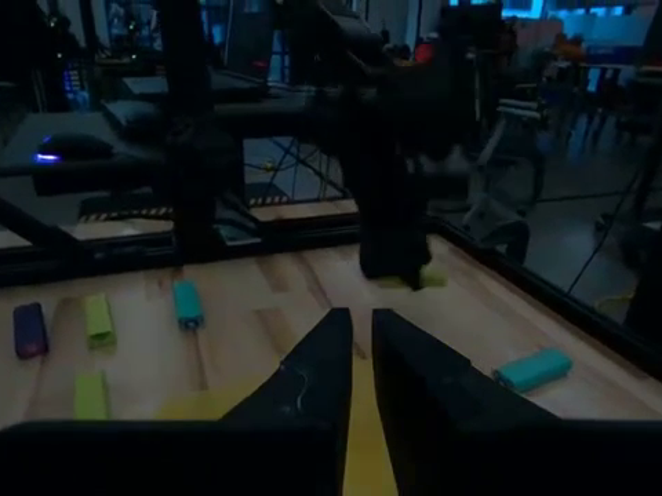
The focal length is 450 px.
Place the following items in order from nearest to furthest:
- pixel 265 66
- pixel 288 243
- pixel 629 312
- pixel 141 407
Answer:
pixel 141 407, pixel 288 243, pixel 265 66, pixel 629 312

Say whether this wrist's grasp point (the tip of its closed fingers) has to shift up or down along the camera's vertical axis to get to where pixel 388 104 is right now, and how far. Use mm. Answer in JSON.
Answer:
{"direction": "up", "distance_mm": 137}

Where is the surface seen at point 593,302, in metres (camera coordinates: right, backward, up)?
(1.276, -2.202, -0.266)

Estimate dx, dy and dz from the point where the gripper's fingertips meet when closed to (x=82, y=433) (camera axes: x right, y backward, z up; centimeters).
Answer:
(-2.7, 7.5, 0.5)

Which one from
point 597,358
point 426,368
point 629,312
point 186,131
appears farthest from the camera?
point 629,312

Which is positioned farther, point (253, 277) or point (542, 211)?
point (542, 211)

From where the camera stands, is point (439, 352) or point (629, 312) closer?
point (439, 352)

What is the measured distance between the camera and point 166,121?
0.88 metres

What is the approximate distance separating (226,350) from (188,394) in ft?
0.21

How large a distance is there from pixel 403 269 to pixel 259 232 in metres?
0.29

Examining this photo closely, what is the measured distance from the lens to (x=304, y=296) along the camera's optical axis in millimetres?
516

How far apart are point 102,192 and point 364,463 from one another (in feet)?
2.24

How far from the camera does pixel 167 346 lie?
42.1cm

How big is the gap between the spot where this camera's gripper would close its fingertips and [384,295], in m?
0.42

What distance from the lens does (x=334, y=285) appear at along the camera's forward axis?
0.54 m

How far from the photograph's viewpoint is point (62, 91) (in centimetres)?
367.2

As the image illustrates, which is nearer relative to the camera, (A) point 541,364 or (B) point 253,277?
(A) point 541,364

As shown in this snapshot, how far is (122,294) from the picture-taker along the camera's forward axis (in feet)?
1.64

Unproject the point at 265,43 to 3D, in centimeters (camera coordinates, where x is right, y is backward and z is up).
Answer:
(-13.9, -94.4, 43.2)

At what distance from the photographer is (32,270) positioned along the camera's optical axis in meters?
0.51

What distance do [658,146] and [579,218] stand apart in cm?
65.1

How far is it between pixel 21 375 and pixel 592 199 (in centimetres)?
416.1

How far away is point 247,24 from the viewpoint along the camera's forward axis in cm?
100.5

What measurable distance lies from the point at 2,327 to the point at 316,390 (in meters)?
0.49

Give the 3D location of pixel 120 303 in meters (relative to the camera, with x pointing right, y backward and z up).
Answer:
(-0.230, -0.483, -0.061)

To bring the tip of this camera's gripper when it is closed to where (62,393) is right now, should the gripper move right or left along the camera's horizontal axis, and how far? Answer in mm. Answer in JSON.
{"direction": "left", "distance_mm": 227}

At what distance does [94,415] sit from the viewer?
322mm
